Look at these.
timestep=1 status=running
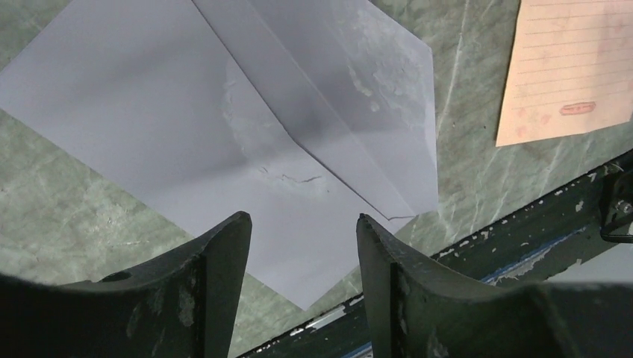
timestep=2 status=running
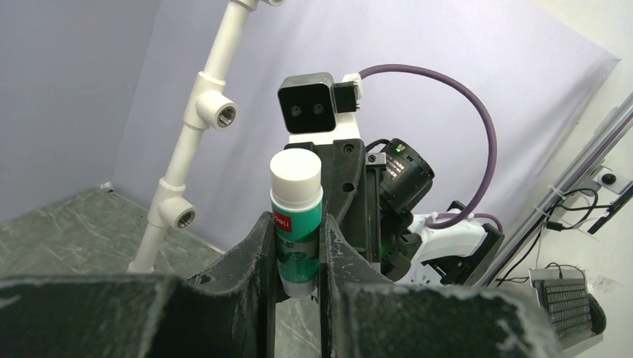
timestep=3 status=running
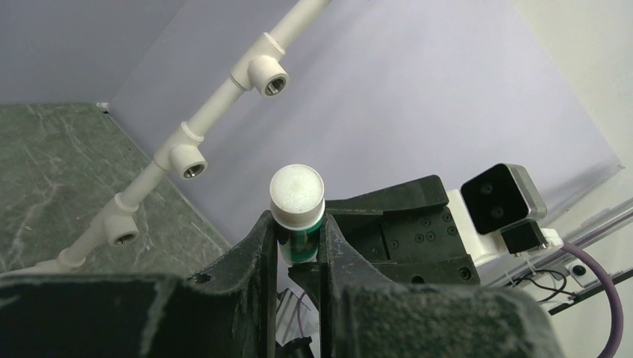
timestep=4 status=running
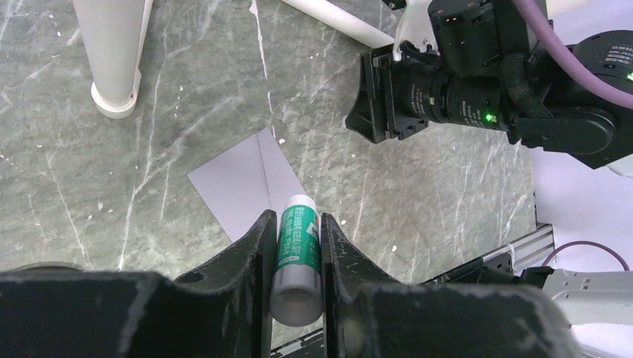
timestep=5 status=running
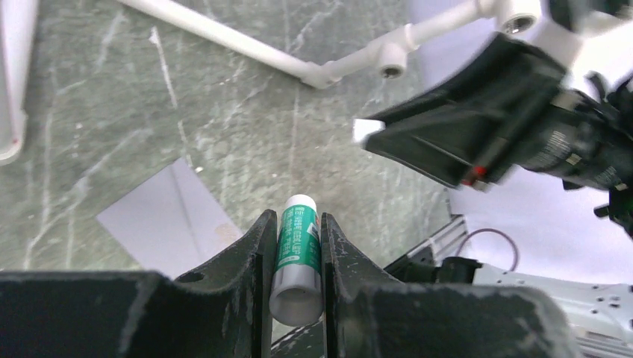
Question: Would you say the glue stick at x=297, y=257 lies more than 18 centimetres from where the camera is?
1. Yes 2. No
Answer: 2

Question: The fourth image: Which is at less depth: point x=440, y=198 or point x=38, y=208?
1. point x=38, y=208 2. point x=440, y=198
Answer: 1

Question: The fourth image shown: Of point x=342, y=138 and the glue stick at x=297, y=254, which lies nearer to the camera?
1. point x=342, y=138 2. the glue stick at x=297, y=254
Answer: 2

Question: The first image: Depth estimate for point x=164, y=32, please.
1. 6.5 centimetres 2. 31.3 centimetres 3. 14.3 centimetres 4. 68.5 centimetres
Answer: 3

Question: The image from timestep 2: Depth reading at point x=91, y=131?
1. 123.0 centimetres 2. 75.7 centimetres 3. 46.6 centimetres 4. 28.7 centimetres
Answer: 2

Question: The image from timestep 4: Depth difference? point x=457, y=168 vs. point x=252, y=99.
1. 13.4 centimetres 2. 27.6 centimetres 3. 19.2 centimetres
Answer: 3

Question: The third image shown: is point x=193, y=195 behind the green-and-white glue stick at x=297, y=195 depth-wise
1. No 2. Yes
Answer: 2

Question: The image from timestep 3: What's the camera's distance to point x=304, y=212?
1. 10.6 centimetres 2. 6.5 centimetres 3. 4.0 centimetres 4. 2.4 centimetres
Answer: 1

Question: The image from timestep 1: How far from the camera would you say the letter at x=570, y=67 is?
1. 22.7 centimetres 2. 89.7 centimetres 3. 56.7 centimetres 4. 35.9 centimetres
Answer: 1

